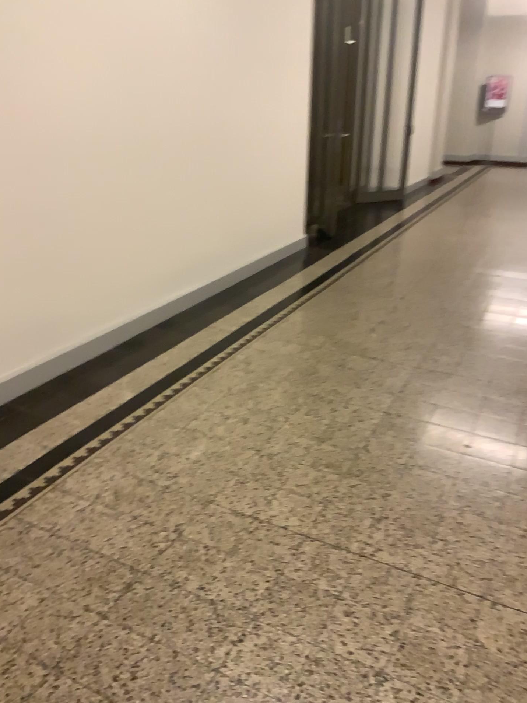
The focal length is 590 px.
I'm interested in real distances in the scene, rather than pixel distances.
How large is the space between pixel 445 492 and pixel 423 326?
1816 mm

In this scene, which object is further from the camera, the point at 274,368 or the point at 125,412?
the point at 274,368

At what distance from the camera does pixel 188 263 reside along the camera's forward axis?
162 inches

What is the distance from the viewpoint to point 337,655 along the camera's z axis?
64.8 inches

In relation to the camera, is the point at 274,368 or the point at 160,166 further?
the point at 160,166

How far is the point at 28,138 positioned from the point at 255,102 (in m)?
2.15

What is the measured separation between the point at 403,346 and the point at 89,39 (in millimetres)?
2423

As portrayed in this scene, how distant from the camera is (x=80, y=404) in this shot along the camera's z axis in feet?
9.64

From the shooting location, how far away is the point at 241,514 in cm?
219

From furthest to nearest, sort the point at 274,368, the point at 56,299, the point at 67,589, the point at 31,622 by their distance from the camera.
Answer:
the point at 274,368 → the point at 56,299 → the point at 67,589 → the point at 31,622

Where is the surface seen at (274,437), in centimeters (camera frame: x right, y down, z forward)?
(5, 39, 268)

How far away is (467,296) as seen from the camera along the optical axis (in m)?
4.54

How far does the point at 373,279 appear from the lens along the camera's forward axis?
4893 millimetres

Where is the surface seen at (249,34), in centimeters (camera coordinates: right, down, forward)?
(-10, -225, 415)

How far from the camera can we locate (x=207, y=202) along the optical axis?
4.16 metres

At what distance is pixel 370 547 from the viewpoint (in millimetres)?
2031

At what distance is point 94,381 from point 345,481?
1510 millimetres

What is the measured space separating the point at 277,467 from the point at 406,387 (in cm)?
101

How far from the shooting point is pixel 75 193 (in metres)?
3.06

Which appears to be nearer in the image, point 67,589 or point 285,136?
point 67,589

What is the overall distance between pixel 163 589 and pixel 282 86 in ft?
13.4

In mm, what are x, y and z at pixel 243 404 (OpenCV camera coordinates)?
(-99, 264, 2960)

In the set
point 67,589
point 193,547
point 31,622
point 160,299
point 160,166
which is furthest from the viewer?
point 160,299
